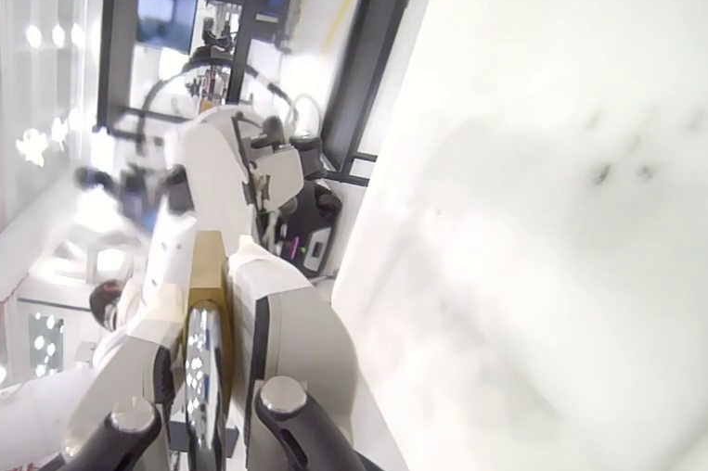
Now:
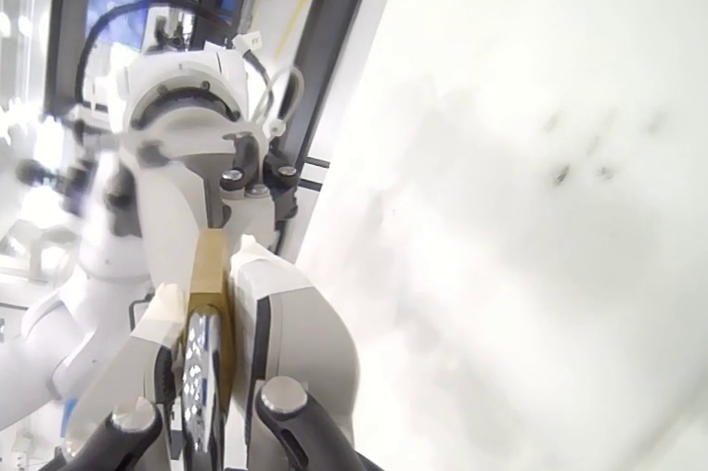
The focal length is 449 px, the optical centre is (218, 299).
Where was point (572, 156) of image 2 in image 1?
[613, 155]
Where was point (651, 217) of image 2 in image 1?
[691, 216]
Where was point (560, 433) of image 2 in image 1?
[601, 434]
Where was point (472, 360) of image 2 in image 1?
[515, 360]
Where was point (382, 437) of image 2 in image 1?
[432, 432]
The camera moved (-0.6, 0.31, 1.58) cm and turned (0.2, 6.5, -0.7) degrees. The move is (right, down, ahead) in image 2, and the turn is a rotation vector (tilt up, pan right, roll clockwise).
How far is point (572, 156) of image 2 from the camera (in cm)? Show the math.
Match in image 1: (613, 155)
Lens distortion: too large to triangulate
Depth ~ 21.8 cm
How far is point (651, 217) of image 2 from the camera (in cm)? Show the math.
Match in image 1: (691, 216)
Lens distortion: too large to triangulate
Depth ~ 17.6 cm
